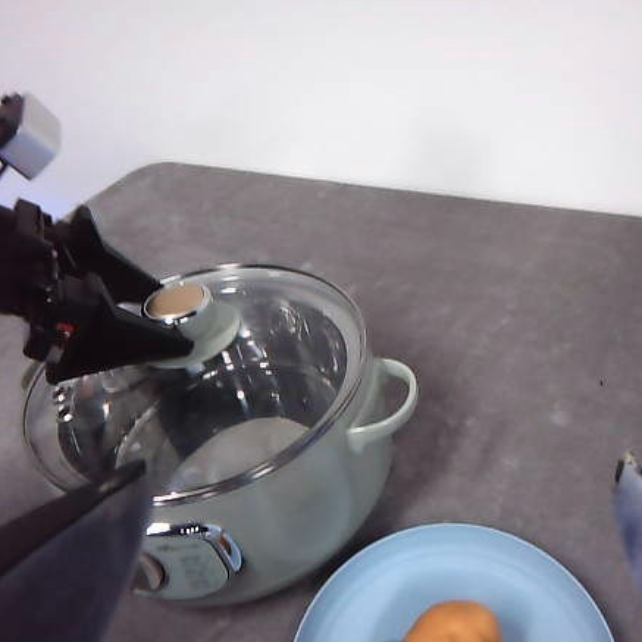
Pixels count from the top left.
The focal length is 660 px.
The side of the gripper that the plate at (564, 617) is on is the right.
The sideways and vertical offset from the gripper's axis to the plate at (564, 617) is 11.7 cm to the right and 24.6 cm down.
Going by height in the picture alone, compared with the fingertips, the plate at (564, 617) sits lower.
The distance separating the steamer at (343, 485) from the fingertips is 31.5 cm.
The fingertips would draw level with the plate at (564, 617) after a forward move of 22.4 cm.
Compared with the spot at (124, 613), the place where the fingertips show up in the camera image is higher.
